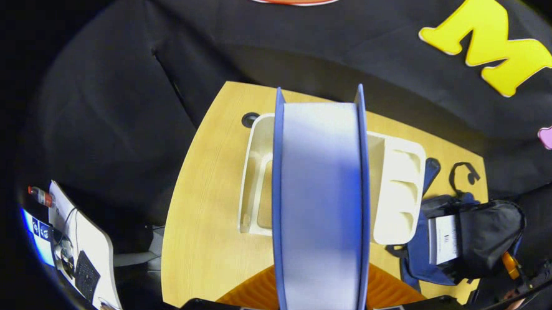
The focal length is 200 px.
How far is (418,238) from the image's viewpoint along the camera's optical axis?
0.416 metres

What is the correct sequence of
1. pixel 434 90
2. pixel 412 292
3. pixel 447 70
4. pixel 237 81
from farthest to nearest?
pixel 237 81 > pixel 434 90 > pixel 447 70 > pixel 412 292

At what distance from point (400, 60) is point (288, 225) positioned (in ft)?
1.581

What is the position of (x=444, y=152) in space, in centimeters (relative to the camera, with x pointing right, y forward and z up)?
(61.8, 53.9, 3.3)

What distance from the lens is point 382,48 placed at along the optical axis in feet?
1.117

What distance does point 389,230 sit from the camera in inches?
12.20

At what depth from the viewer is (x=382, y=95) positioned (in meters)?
0.488

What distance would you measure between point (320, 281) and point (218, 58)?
0.607 meters

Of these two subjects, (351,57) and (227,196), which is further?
(227,196)

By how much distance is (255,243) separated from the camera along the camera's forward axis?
43.8 centimetres

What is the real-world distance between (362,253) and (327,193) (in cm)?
3.7

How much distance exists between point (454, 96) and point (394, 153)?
0.313 metres

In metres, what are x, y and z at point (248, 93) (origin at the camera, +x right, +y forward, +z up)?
(-0.098, 0.624, 0.231)

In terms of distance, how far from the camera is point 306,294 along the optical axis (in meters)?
0.074

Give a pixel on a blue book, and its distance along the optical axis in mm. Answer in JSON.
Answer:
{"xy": [321, 230], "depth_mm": 84}

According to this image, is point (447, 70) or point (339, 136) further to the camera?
point (447, 70)

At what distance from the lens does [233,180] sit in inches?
19.88

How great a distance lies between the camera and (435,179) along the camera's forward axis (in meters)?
0.494

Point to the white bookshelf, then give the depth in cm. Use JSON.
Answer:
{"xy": [399, 193], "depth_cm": 32.7}
